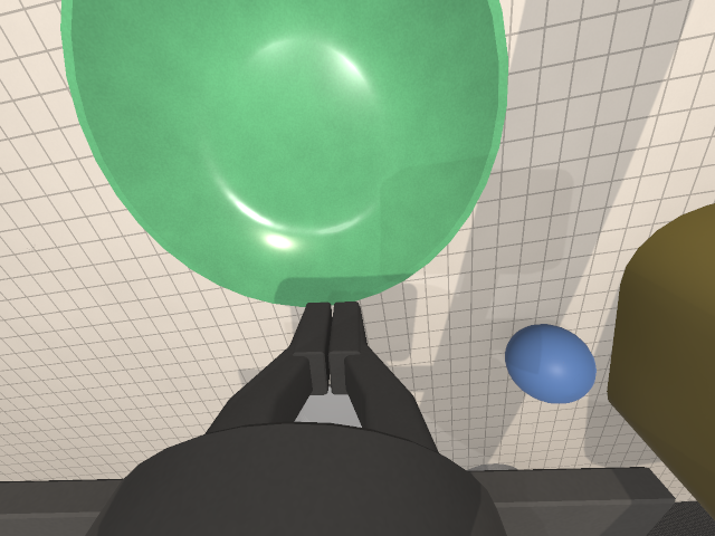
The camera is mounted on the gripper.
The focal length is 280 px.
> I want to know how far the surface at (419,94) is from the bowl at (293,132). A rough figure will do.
Around 0.05 m.
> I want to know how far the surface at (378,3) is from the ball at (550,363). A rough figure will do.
Around 0.17 m.
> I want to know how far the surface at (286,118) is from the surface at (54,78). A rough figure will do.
Around 0.10 m.
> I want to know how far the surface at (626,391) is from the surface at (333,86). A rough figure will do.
Around 0.25 m.
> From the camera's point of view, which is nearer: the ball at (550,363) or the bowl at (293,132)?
Closer: the bowl
